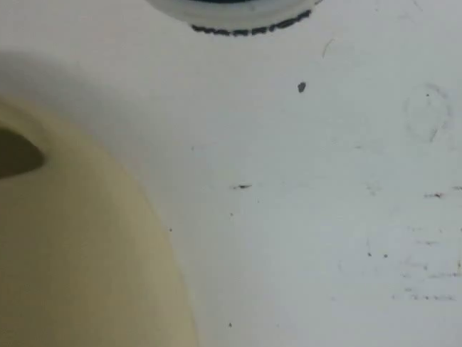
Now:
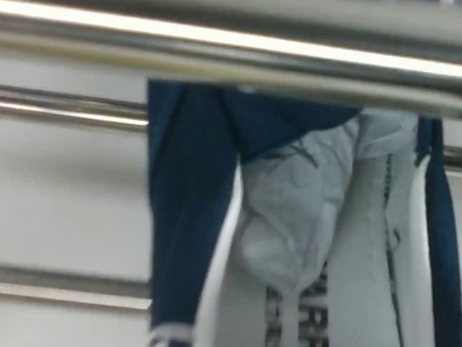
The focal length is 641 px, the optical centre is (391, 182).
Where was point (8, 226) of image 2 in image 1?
out of view
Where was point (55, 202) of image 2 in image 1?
out of view
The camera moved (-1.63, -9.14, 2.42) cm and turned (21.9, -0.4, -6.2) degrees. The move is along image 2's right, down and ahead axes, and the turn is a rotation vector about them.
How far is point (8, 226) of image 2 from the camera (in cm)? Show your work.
Match in image 1: out of view, so can't triangulate
Estimated depth ≈ 26.9 cm
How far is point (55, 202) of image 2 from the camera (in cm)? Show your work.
Match in image 1: out of view, so can't triangulate
Estimated depth ≈ 27.5 cm
